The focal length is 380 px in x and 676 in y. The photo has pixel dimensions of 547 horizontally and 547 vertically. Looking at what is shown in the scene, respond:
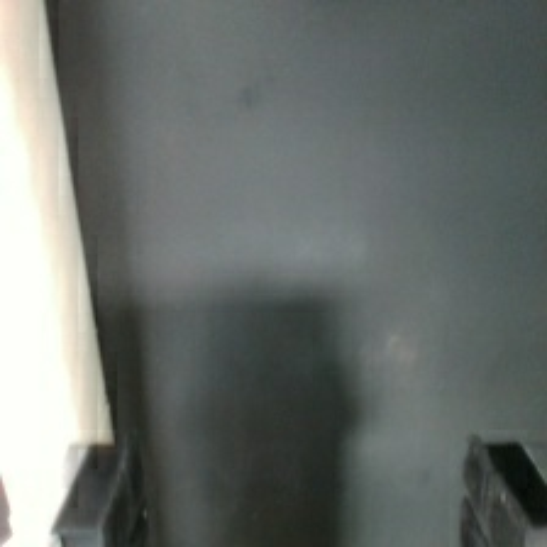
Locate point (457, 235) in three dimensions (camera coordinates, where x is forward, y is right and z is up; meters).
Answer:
(0.144, 0.067, 0.007)

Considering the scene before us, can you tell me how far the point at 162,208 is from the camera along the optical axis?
0.432 feet

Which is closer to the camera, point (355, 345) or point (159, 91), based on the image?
point (159, 91)

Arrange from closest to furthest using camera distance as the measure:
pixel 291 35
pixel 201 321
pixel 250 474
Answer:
1. pixel 291 35
2. pixel 201 321
3. pixel 250 474

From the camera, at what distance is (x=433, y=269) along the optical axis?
14.7 centimetres

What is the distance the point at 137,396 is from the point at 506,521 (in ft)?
0.407

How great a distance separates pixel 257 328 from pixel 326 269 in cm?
2.9

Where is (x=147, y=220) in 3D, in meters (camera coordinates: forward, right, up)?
(0.132, -0.044, 0.009)

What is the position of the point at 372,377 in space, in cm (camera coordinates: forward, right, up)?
(15.7, 3.9, -2.5)

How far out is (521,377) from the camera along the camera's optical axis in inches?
6.43

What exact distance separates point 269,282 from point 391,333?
50mm

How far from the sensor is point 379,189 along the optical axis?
0.447 ft

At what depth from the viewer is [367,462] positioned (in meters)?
0.169

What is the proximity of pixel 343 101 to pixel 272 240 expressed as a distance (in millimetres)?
36

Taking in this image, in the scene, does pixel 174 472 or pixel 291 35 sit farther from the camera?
pixel 174 472

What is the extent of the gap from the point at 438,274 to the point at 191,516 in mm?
117

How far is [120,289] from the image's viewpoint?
138 mm

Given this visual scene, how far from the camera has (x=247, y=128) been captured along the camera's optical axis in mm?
127

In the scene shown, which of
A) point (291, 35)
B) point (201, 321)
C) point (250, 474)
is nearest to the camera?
point (291, 35)

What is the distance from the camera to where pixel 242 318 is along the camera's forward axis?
0.145 m

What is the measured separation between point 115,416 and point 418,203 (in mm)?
123

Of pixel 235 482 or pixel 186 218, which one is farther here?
pixel 235 482

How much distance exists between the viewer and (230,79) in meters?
0.123
